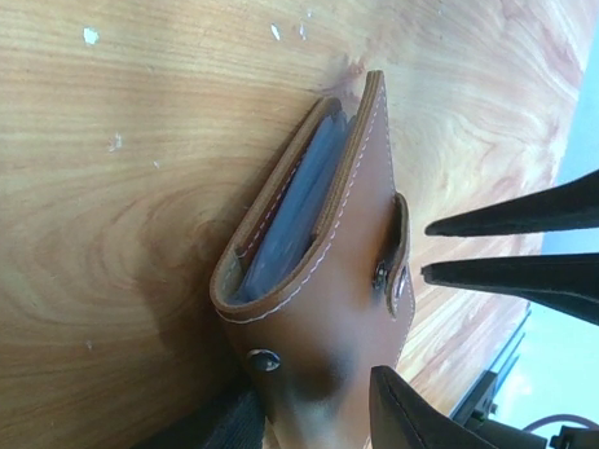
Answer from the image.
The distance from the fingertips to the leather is 2.9 cm.
